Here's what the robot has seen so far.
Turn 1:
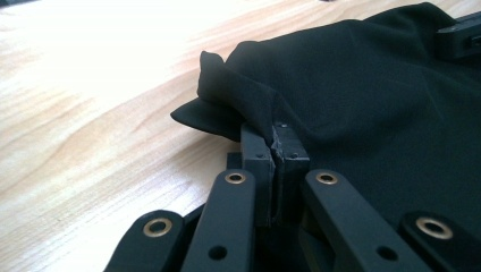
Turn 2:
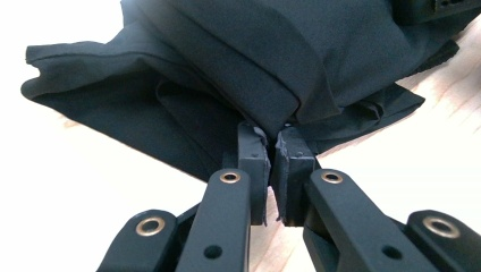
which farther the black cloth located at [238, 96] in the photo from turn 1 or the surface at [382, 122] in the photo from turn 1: surface at [382, 122] in the photo from turn 1
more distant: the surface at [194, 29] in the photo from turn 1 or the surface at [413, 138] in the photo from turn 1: surface at [194, 29] in the photo from turn 1
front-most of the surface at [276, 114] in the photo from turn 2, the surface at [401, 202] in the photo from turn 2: surface at [276, 114] in the photo from turn 2
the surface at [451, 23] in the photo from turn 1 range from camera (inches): 7.9
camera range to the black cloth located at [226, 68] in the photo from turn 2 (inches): 3.5
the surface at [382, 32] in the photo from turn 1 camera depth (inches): 7.8
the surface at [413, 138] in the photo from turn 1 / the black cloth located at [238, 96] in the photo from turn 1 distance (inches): 5.4
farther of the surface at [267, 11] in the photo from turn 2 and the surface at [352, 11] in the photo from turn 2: surface at [352, 11] in the photo from turn 2
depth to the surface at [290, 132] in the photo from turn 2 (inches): 3.7
